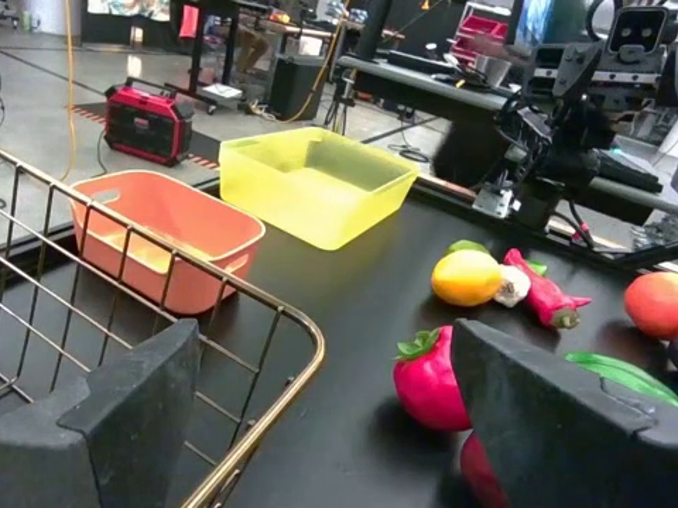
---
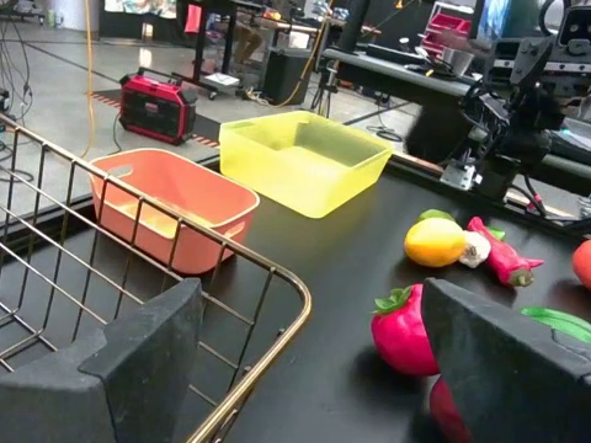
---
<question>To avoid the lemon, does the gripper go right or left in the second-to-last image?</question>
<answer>Left</answer>
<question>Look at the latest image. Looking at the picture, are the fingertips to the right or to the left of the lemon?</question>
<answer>Left</answer>
